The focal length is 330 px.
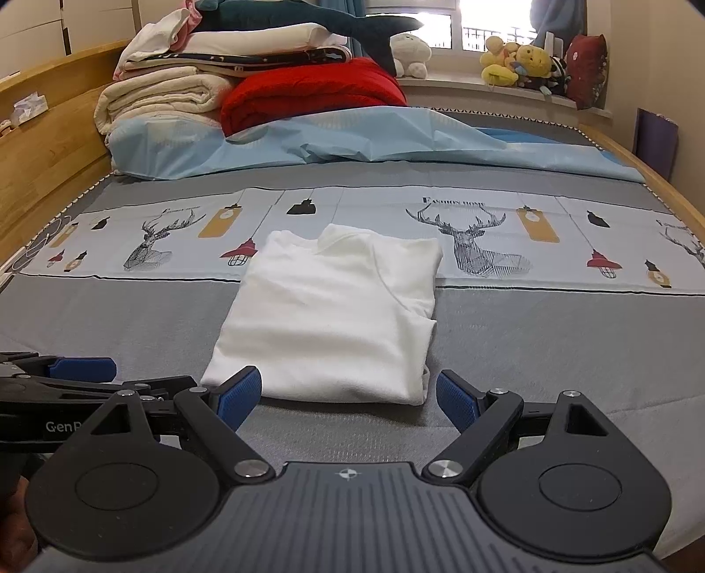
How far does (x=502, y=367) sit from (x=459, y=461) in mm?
304

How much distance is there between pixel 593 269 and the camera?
1.406 ft

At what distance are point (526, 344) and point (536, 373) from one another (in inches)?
1.64

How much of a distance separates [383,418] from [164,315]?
0.348 meters

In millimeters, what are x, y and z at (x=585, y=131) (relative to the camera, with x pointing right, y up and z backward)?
(1034, 724, -1032)

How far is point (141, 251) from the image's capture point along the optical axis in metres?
0.585

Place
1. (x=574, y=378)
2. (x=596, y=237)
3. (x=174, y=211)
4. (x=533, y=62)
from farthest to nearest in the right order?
(x=533, y=62), (x=174, y=211), (x=596, y=237), (x=574, y=378)

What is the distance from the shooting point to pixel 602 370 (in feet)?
0.978

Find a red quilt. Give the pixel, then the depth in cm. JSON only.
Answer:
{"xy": [308, 92], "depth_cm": 78.8}

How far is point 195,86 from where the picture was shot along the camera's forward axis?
0.842 m

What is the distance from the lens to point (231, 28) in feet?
2.709

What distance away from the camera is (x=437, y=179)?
69.1 cm

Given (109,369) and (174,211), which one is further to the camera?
(174,211)

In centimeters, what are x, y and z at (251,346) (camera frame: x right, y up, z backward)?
(-10.6, -5.3, -34.3)

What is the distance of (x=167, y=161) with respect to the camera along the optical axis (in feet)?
2.916

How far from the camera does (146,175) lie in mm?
917

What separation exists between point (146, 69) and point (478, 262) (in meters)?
1.246

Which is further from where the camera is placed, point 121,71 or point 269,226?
point 121,71
